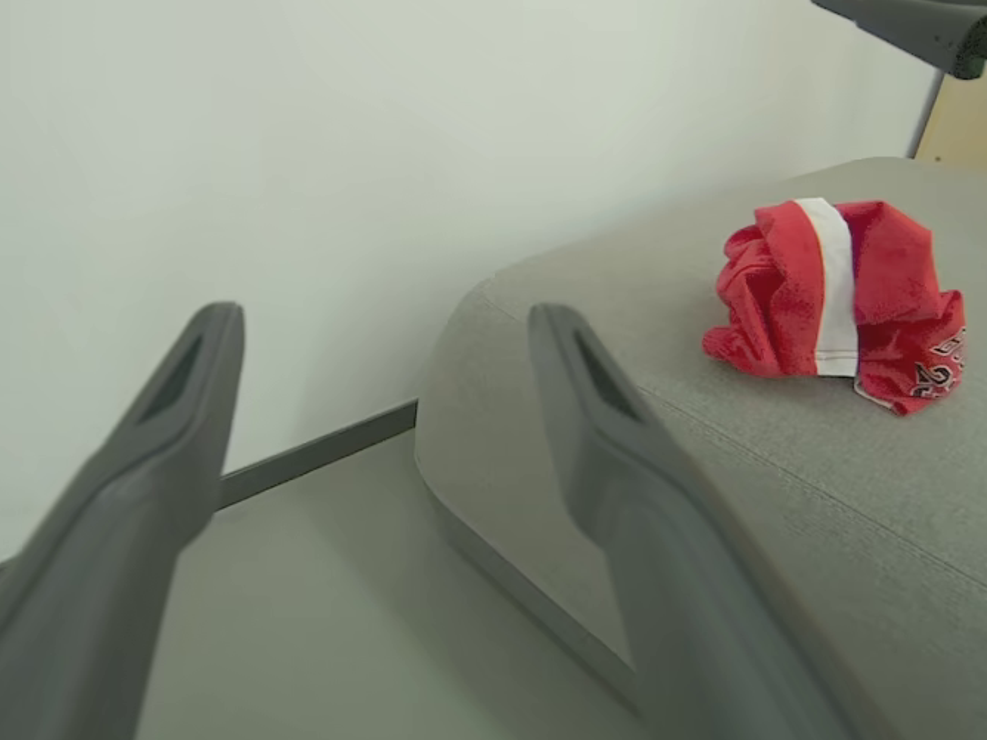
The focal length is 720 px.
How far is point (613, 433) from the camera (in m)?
0.071
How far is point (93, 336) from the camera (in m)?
0.704
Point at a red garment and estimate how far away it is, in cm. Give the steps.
Pixel: (844, 310)
Edges: (826, 374), (873, 203)
Size in pixels = sqrt((873 - 826)^2 + (374 - 203)^2) = 177 px
True size: about 12.4 cm
Distance = focal length * true size / size in pixels = 720 * 12.4 / 177 = 50.4 cm
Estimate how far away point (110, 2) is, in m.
0.601
